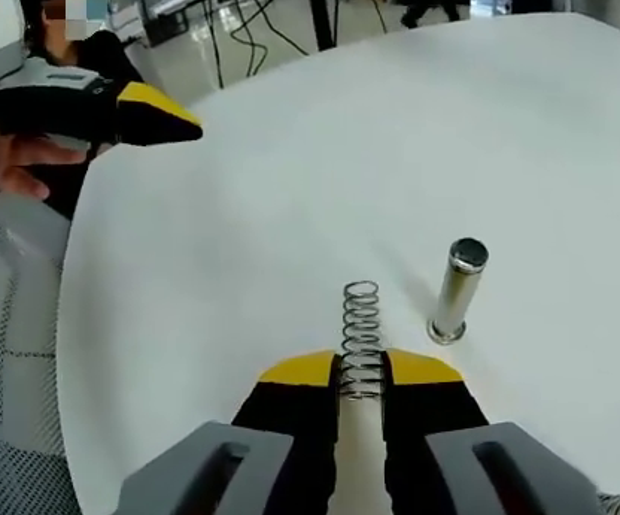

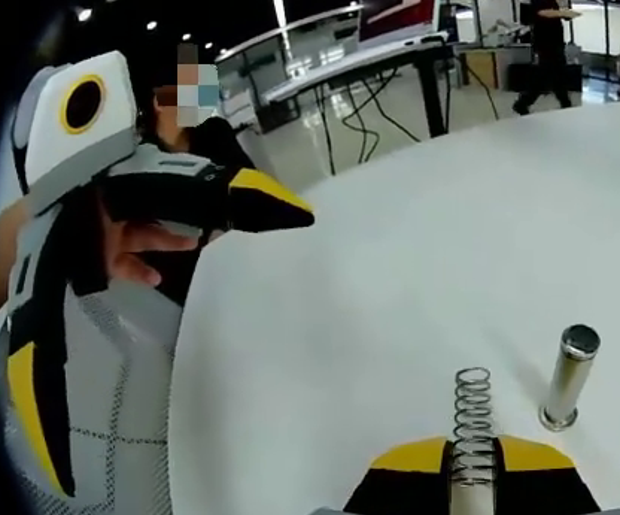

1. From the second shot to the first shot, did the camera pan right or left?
right
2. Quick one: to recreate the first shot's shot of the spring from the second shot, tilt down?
yes
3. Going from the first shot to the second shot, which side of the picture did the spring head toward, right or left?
right
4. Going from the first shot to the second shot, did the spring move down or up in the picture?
down
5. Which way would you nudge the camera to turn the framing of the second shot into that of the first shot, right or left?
right
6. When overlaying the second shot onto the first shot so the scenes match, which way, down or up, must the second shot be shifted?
up
